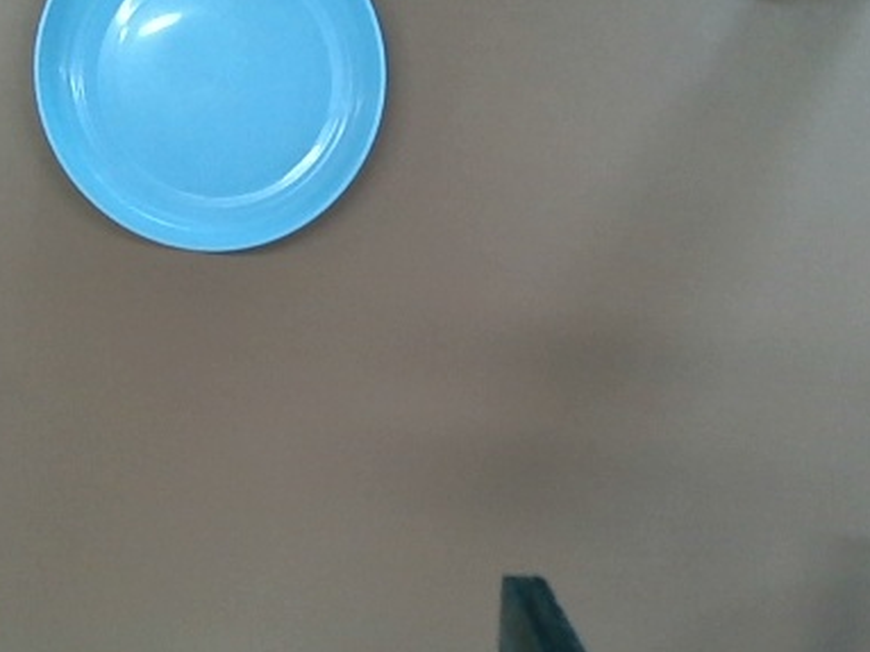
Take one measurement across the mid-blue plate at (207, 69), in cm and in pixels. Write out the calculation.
Real size: about 20.3 cm
Edges: (32, 73), (387, 73)
Size in the image = 387 - 32 = 355 px
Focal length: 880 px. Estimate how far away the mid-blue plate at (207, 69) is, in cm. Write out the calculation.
Distance = focal length * real size / size in the image = 880 * 20.3 / 355 = 50.3 cm
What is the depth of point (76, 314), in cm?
54.3
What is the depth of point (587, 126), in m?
0.529
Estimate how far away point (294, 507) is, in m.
0.567
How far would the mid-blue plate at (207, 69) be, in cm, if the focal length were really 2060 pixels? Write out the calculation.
Distance = focal length * real size / size in the image = 2060 * 20.3 / 355 = 117.8 cm
